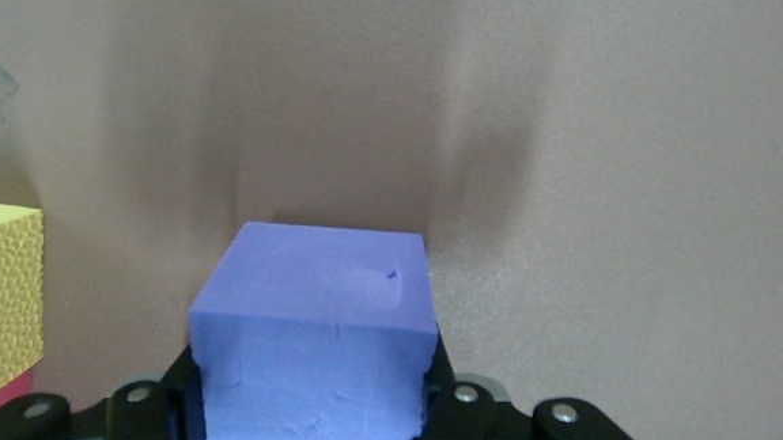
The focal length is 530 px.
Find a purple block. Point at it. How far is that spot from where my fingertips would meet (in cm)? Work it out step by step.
Where the fingertips would meet: at (319, 365), depth ~ 16.4 cm
Purple block: at (313, 319), depth ~ 12.1 cm
Ahead = object depth - fingertip depth = 12.1 - 16.4 = -4.3 cm
Right of the fingertips ~ 0.1 cm
Down from the fingertips ~ -2.7 cm
Straight-line distance = sqrt(ahead**2 + right**2 + down**2) = sqrt((-4.3)**2 + 0.1**2 + (-2.7)**2) = 5.1 cm
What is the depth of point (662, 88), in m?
0.164
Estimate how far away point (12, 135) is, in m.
0.190
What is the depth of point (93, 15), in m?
0.180
